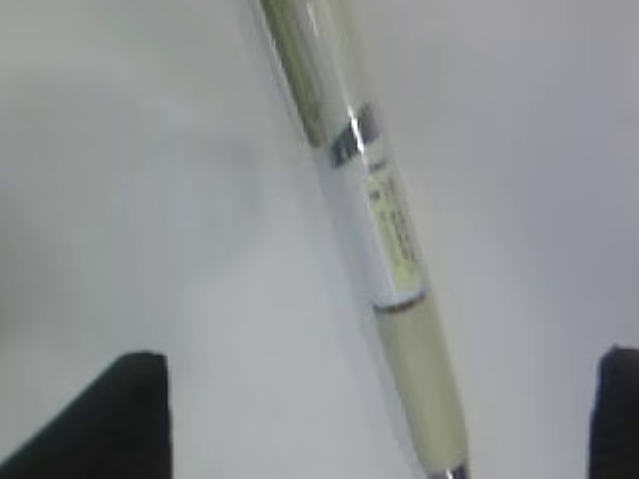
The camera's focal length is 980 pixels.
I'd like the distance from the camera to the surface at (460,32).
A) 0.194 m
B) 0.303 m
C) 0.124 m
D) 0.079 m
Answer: A)
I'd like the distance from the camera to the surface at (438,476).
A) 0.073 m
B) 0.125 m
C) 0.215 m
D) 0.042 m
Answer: C)
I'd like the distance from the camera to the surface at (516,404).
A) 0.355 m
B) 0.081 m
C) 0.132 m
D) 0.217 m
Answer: D)
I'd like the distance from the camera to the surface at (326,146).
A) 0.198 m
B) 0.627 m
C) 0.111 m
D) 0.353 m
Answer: A)
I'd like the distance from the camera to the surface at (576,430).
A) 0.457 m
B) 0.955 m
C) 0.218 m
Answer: C)
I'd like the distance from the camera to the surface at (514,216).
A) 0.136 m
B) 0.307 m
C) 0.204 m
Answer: C)
